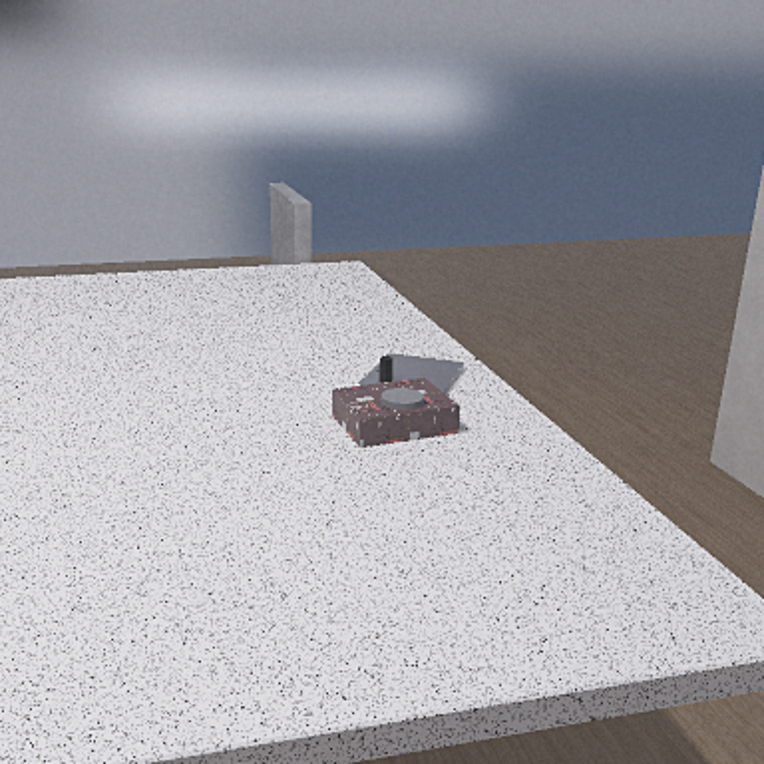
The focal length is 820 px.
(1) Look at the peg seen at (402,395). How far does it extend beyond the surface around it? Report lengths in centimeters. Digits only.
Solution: 0.8
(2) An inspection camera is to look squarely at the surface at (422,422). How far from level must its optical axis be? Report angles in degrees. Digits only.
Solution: 1
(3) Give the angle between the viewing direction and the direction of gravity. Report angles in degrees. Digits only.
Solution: 69
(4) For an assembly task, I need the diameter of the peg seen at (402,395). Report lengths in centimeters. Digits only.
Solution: 4.5
